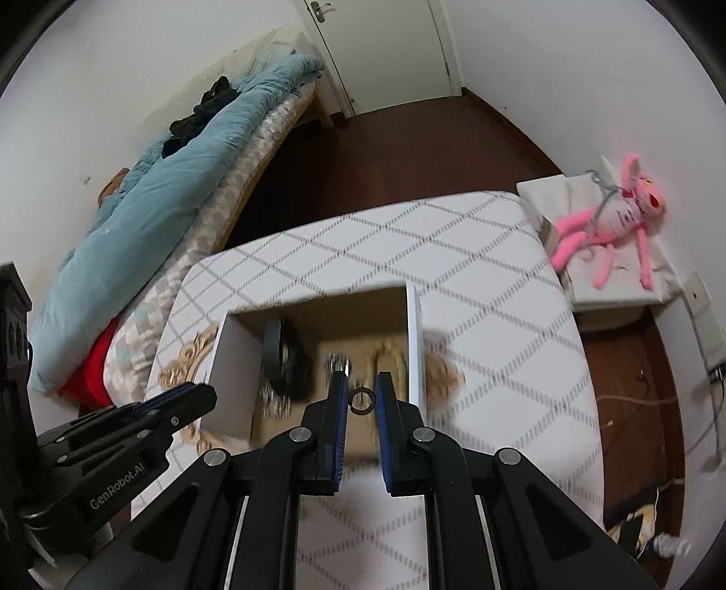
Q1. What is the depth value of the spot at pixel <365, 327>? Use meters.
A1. Around 0.25 m

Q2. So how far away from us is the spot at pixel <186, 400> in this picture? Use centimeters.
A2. Around 13 cm

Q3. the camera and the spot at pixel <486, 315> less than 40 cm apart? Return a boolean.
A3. True

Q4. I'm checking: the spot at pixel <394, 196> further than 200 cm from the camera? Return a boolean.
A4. False

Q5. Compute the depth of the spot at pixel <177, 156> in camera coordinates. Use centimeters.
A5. Around 52 cm

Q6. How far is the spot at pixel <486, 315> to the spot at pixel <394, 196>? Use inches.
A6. Around 38 in

